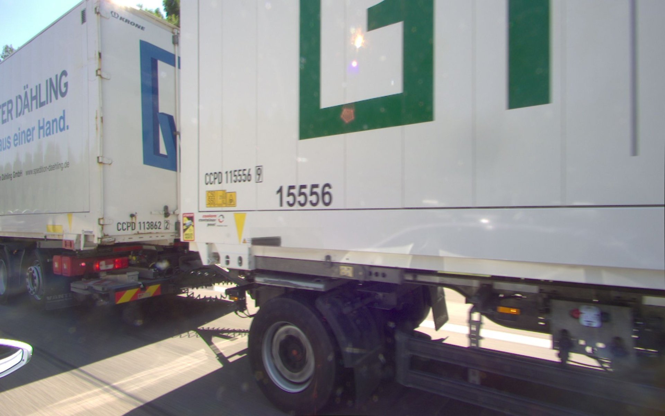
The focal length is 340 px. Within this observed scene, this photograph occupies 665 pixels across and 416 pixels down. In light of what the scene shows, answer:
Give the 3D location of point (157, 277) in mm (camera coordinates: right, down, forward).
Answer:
(-2134, 739, 4134)

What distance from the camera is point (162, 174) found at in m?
3.99

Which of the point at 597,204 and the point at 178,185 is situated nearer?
the point at 597,204

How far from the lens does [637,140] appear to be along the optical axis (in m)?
1.51

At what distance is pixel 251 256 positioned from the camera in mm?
2715

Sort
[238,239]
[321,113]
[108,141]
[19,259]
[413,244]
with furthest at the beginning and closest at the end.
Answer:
[19,259] → [108,141] → [238,239] → [321,113] → [413,244]

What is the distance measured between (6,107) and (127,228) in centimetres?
411

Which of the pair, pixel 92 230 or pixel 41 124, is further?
pixel 41 124

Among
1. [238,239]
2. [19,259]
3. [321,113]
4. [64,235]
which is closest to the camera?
[321,113]

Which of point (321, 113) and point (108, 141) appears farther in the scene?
point (108, 141)

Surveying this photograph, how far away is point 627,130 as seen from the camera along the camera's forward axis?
153 cm

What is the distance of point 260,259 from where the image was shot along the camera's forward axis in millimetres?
2688

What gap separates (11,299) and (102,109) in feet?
12.9

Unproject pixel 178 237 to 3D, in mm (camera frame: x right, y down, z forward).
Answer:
(-1914, 274, 4227)

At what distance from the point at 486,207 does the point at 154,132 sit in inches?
144

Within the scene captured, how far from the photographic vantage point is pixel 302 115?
2446 mm

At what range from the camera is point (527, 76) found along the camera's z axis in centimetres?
169

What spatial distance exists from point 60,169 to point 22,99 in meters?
1.81

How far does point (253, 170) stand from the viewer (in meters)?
2.73

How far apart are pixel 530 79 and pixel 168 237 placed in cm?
393

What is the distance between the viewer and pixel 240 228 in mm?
2743

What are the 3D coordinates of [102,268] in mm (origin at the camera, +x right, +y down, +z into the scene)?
(-2866, 647, 4221)

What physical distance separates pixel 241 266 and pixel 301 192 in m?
2.42
